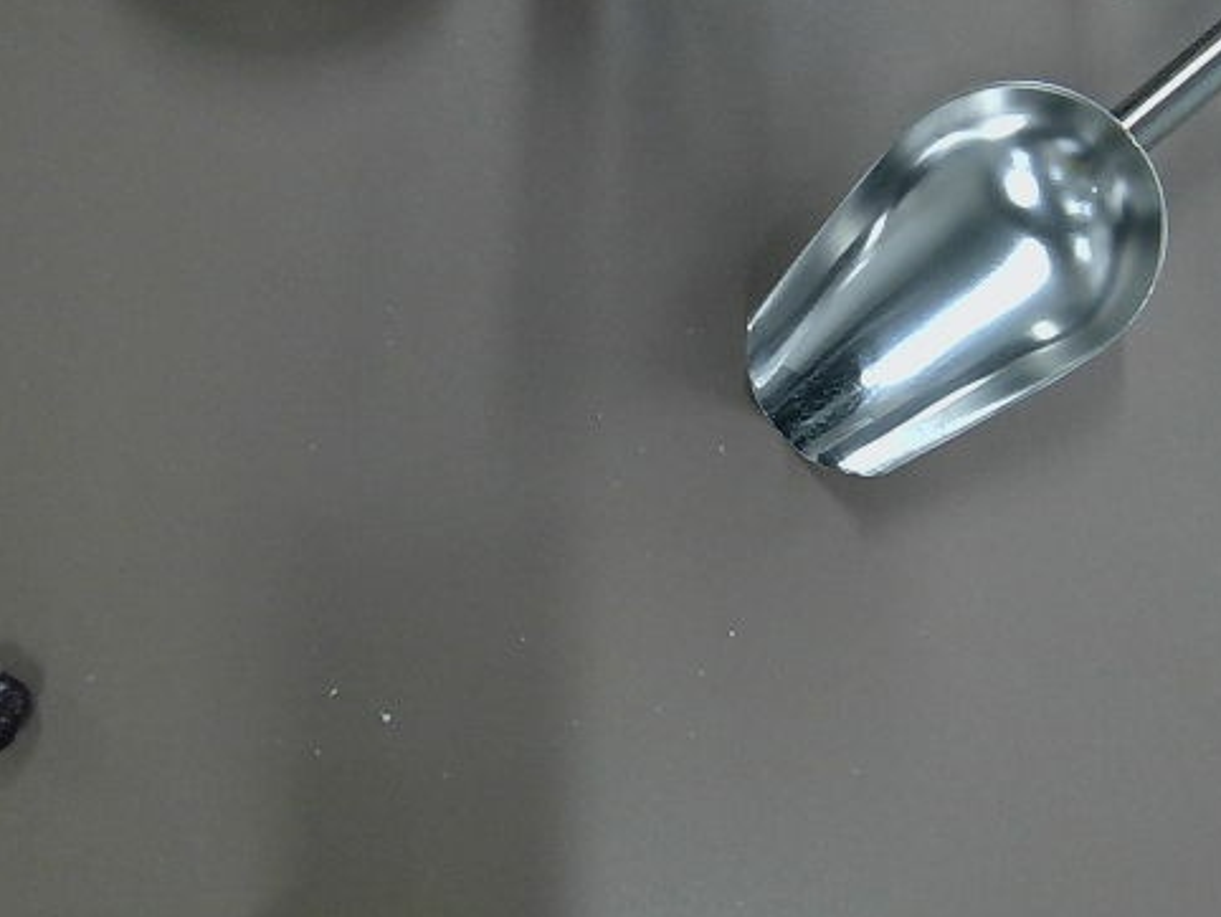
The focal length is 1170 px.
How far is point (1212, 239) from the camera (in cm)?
42.4
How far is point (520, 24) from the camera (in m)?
0.43
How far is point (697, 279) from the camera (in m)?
0.42
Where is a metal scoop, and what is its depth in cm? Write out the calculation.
Pixel: (994, 249)
Opposite edges: (997, 84), (1135, 315)
Size in the image = sqrt((1135 - 997)^2 + (315 - 84)^2) = 269 px
Actual size ≈ 8.8 cm
Distance from the camera = focal length * actual size / size in the image = 1170 * 8.8 / 269 = 38.3 cm
